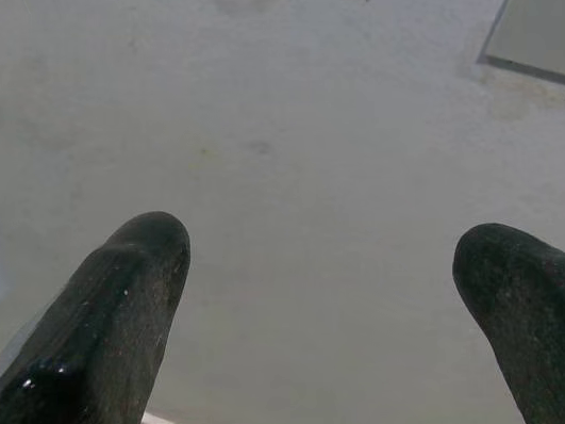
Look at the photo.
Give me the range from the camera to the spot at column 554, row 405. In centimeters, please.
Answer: Its depth is about 6.9 centimeters.
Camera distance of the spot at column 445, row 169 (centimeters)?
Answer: 46.1 centimeters from the camera.
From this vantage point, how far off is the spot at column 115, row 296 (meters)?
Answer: 0.068 meters from the camera.
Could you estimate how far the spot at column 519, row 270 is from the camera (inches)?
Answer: Maybe 3.1 inches.
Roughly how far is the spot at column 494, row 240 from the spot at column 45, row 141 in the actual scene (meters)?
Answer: ~0.616 meters
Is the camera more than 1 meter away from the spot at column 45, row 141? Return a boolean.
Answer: False
